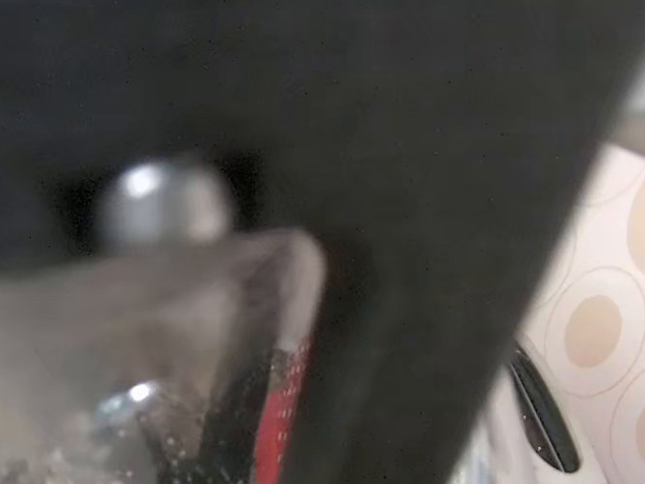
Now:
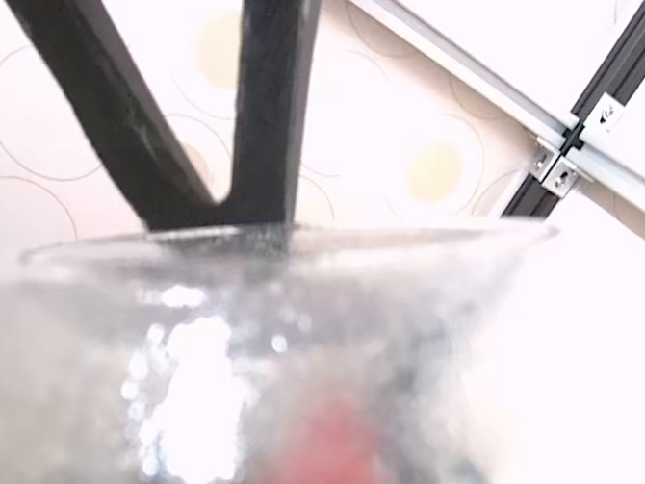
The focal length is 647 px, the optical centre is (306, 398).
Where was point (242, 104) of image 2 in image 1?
moved
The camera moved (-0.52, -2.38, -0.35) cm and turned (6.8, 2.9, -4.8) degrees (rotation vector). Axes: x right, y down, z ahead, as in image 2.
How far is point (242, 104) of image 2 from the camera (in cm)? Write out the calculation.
Same point in image 1: it moved, so can't triangulate
Depth by eye ≈ 9.9 cm
